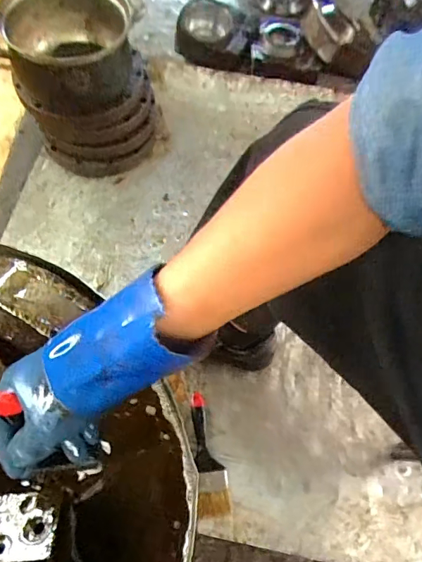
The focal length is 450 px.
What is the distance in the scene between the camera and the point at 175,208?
3.516ft

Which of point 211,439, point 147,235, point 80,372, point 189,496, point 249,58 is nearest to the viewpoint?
point 80,372

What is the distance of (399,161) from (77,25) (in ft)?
3.188

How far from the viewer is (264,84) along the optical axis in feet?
3.932

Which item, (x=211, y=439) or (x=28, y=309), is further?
(x=211, y=439)

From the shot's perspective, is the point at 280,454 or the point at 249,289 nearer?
the point at 249,289

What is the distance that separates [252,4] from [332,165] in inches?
54.92

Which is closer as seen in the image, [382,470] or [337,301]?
[337,301]

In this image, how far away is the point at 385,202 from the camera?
28.1cm

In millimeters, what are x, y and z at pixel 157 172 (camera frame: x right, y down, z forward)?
(-133, -263, 1147)

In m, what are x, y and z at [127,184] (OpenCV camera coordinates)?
(-0.195, -0.223, 1.084)

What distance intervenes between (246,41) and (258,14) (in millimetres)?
100

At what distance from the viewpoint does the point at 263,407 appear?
0.806 meters

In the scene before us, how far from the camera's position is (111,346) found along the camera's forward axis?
29.3cm

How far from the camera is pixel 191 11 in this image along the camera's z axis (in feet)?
4.701

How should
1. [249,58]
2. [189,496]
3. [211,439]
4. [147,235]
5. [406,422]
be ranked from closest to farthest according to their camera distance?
[189,496] < [406,422] < [211,439] < [147,235] < [249,58]

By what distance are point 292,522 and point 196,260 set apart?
1.934 ft

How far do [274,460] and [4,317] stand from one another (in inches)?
20.53

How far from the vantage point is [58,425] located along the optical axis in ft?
1.049

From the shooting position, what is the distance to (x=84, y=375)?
307 mm

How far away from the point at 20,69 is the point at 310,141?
0.756 m

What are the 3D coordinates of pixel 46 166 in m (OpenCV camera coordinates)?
(-0.388, -0.266, 1.088)

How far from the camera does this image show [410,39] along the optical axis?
0.279 meters
